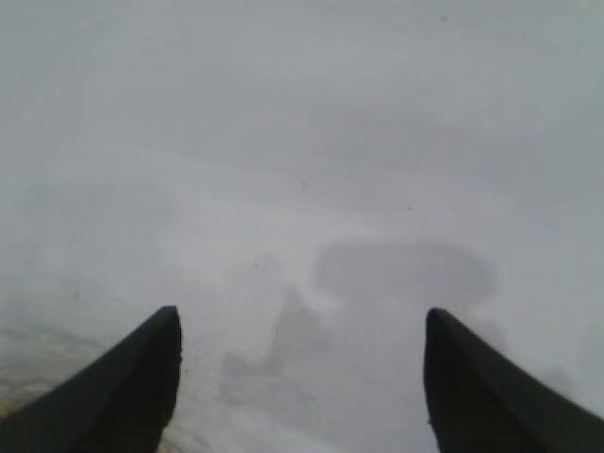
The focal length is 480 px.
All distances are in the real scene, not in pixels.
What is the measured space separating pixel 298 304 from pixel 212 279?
0.053 meters

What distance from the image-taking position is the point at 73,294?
0.970 ft

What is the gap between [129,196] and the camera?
1.000 feet

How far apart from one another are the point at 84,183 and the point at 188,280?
0.324ft

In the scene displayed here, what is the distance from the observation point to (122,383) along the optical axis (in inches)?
3.30

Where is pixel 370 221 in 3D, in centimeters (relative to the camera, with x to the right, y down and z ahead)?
(3.7, 0.3, 27.1)

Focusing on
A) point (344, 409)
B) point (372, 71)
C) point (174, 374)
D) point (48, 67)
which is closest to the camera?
point (174, 374)

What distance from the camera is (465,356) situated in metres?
0.095

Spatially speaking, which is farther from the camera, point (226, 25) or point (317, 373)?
point (226, 25)

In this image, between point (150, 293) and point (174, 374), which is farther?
point (150, 293)

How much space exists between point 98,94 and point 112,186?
6.8 cm

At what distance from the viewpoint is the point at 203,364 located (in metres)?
0.270

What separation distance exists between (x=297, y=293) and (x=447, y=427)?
17.6cm

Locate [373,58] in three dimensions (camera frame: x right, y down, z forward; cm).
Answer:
(4.1, -9.5, 29.4)

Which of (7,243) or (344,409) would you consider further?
(7,243)

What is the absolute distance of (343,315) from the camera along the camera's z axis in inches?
10.28

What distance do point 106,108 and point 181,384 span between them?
265 millimetres

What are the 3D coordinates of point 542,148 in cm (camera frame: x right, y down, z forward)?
(12.7, -3.6, 26.1)

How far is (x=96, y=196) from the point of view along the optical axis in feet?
1.015

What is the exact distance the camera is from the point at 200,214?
0.959 feet

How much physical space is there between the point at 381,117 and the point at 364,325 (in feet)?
0.392

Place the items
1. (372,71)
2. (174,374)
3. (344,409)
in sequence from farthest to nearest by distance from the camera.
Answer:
(372,71), (344,409), (174,374)

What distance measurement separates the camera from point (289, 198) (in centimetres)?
28.3
